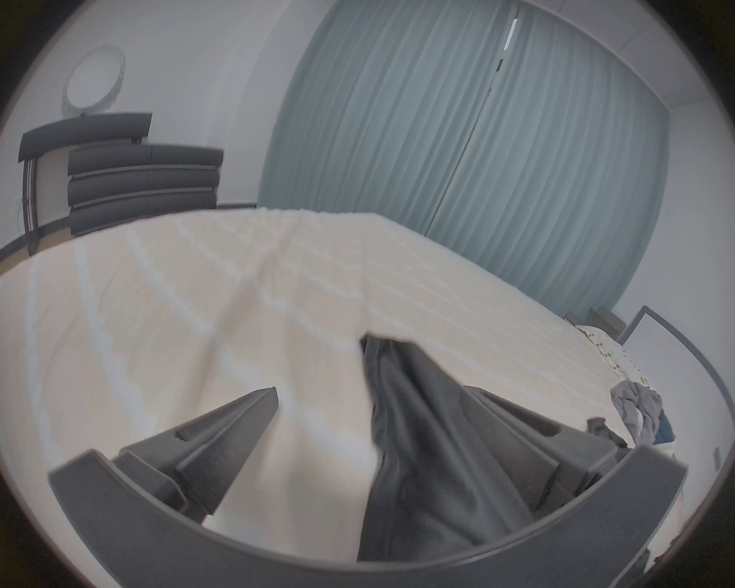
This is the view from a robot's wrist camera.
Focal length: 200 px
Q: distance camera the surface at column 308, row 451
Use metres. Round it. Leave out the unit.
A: 0.09
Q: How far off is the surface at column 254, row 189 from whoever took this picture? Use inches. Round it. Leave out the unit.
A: 65
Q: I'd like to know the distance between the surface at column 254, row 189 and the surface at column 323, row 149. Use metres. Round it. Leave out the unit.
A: 0.80
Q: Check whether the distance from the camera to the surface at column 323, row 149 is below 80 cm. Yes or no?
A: no
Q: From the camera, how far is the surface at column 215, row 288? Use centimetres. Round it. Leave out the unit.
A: 16
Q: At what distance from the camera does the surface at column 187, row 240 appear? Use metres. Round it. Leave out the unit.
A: 0.20
